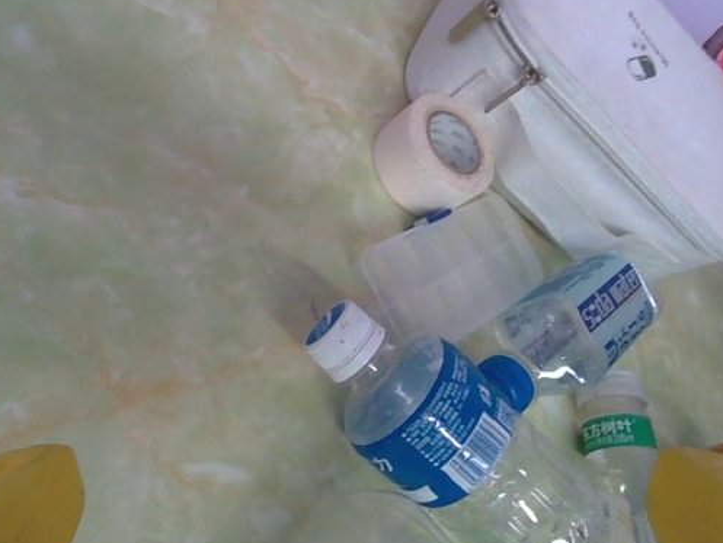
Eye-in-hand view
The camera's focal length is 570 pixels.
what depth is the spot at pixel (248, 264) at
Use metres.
Approx. 0.271 metres
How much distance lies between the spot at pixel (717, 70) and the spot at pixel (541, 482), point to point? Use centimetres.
Approx. 41.3 centimetres
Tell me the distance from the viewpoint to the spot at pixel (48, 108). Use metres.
Approx. 0.240 metres
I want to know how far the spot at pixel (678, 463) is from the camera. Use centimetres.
Approx. 8.7 centimetres
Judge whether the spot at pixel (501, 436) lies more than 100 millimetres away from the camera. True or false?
True
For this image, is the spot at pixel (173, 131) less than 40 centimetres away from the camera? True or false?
True
